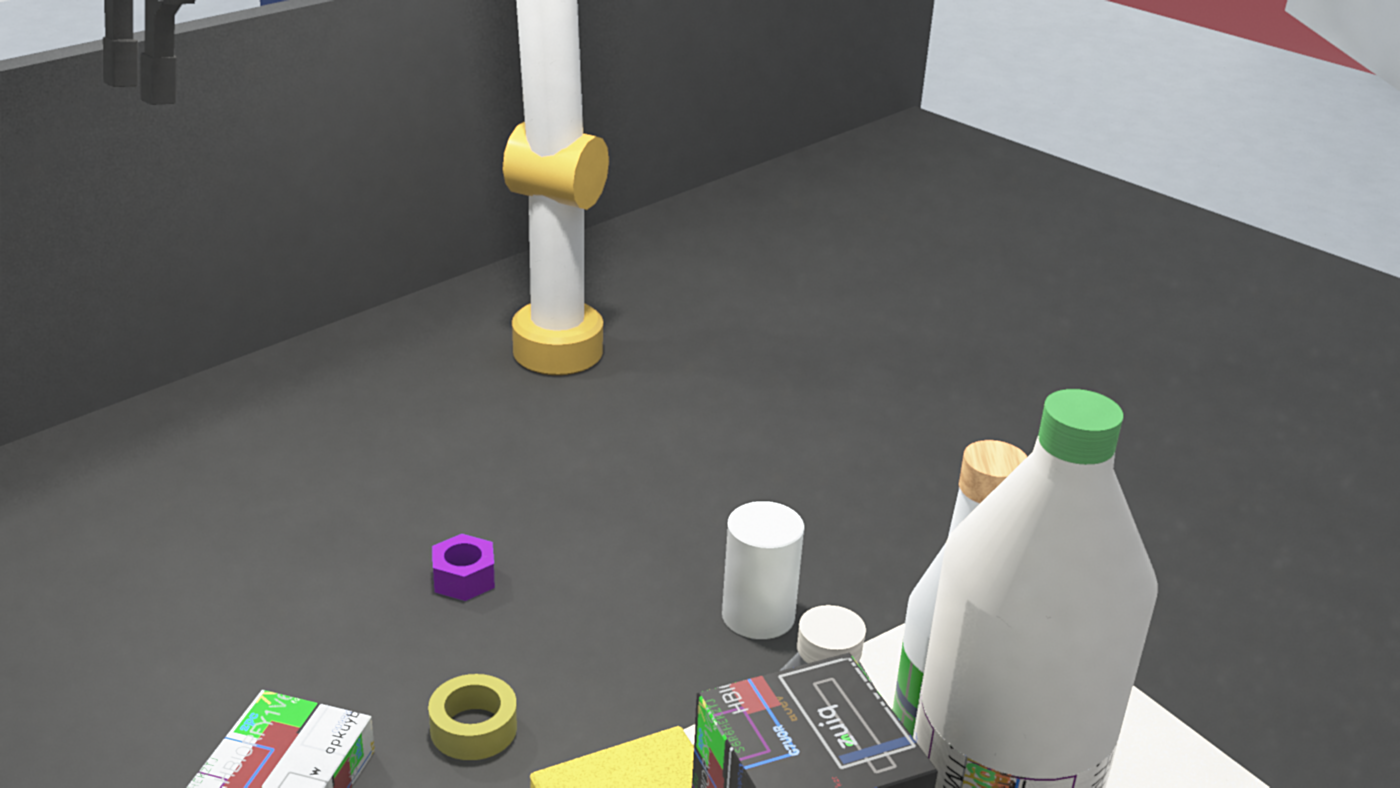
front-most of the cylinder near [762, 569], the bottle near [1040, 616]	The bottle
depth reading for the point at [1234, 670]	913 mm
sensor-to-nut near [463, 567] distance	934 mm
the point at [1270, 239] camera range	1458 mm
